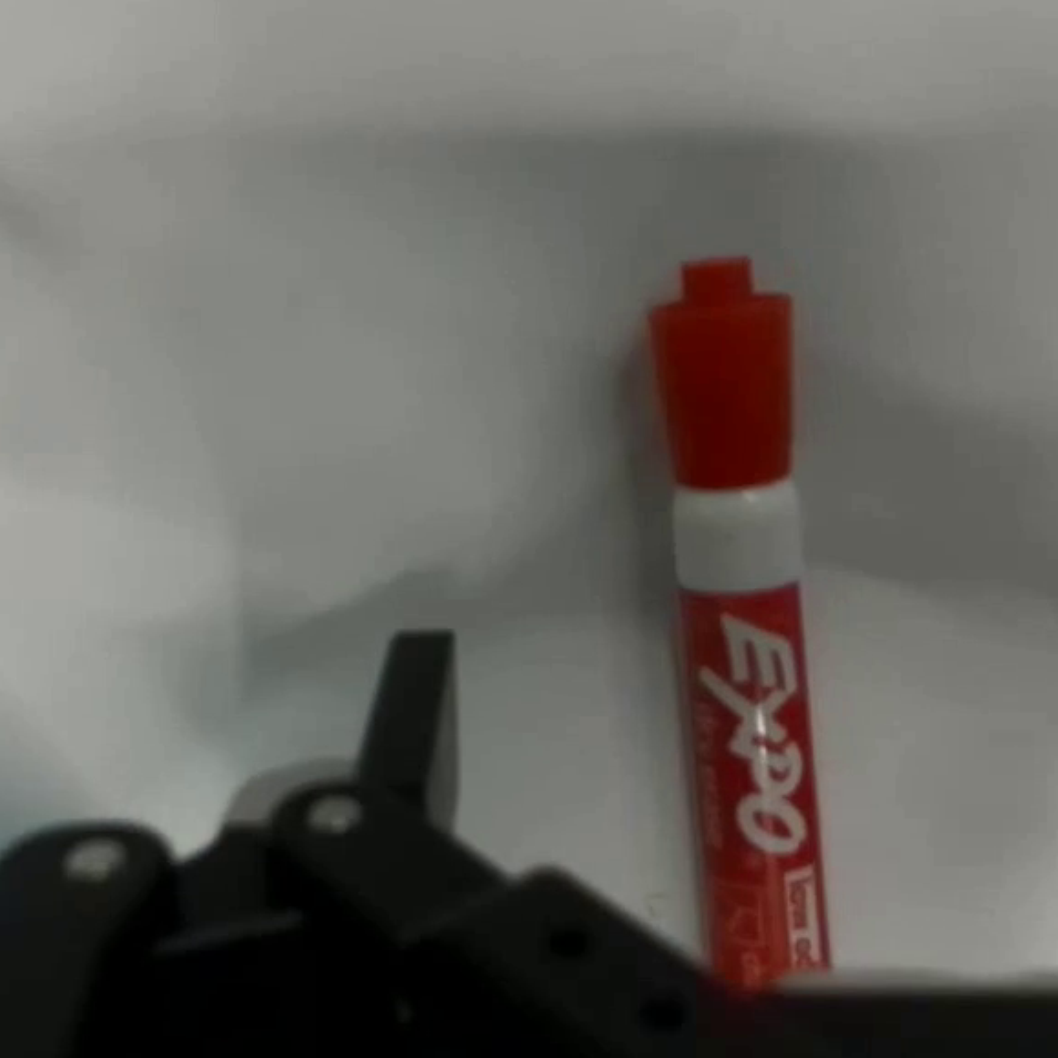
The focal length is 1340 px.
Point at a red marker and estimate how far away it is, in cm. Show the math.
Pixel: (717, 331)
Edges: (678, 627), (802, 619)
Apparent span = √((802 − 678)² + (627 − 619)²) = 124 px
Physical span ≈ 1.6 cm
Distance = focal length × physical span / apparent span = 1340 × 1.6 / 124 = 17.3 cm
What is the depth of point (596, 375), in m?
0.180
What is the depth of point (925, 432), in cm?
18.0
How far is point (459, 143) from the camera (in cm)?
17.4
